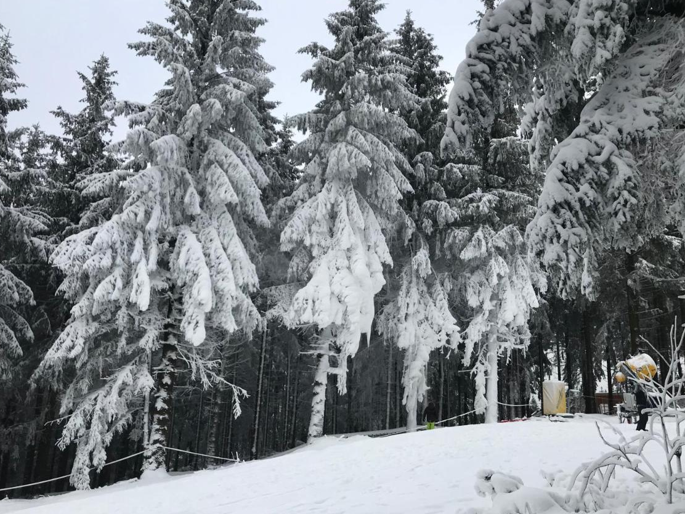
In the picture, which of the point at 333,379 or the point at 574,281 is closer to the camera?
the point at 574,281

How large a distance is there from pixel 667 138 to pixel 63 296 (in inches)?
699

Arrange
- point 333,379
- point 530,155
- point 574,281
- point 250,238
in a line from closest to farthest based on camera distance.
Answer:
point 574,281, point 530,155, point 250,238, point 333,379

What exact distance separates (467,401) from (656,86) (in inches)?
1006

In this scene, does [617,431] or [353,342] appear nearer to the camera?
[617,431]

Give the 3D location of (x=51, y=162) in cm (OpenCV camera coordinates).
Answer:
(-1089, -354, 1883)

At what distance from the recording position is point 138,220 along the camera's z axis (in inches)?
489

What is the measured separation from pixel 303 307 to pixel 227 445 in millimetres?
14280

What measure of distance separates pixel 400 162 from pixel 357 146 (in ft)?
6.50

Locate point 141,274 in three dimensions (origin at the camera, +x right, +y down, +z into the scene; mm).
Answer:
(-4712, 412, 11826)

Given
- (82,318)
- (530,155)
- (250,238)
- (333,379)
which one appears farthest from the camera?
(333,379)

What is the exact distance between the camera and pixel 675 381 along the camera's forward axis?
403cm

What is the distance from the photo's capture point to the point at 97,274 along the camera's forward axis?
12.5m

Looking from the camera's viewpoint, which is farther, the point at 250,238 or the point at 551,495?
the point at 250,238

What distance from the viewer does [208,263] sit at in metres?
12.8

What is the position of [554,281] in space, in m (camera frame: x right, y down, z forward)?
(2.58, 0.30, 6.04)

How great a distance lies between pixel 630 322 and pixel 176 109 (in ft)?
49.2

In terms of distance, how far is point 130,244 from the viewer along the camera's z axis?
12.6m

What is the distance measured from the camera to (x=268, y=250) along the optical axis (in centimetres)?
1793

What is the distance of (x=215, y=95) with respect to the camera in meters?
14.0

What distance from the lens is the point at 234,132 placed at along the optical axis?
1556 cm

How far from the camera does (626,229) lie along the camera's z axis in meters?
5.31

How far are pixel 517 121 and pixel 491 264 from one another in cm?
647
